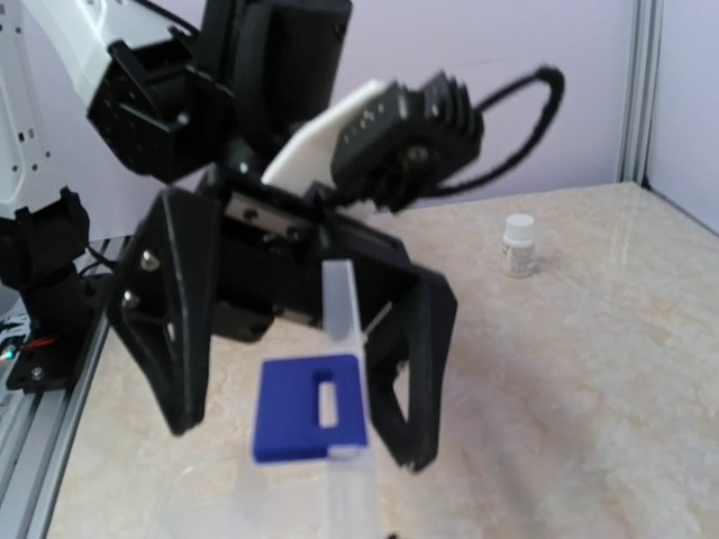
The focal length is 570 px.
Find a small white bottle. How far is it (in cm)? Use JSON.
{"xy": [518, 245], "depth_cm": 56.9}
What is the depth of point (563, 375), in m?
0.449
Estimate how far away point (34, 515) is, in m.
0.356
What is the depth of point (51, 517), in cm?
35.6
